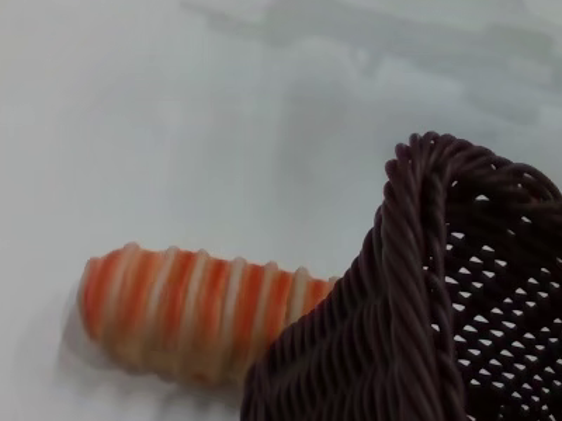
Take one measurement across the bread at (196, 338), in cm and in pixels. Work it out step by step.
Real span ~ 6.2 cm
Endpoints: (189, 383), (211, 256)
Span in pixels = sqrt((211 - 189)**2 + (383 - 256)**2) = 129 px
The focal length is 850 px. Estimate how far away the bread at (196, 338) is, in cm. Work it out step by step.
Distance = focal length * real span / span in pixels = 850 * 6.2 / 129 = 40.9 cm
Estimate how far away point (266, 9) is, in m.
0.634
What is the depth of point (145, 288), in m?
0.406
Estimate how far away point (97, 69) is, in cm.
57.9
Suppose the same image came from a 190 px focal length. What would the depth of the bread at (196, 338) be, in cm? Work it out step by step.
Distance = focal length * real span / span in pixels = 190 * 6.2 / 129 = 9.1 cm
